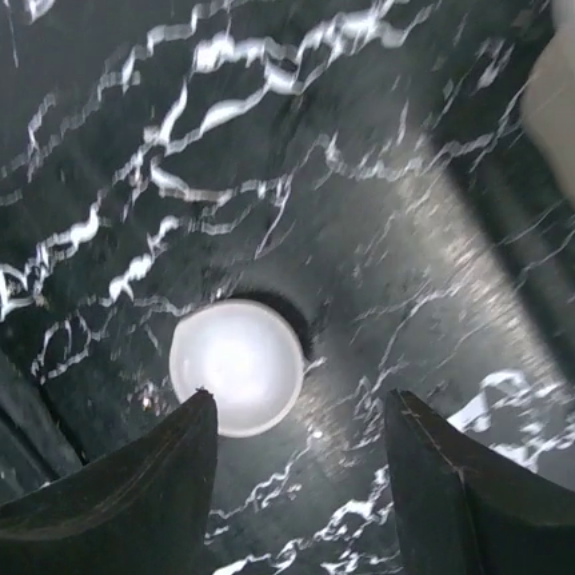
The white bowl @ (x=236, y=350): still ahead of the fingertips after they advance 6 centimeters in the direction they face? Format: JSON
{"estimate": true}
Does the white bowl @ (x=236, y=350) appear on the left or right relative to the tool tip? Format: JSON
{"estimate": "left"}
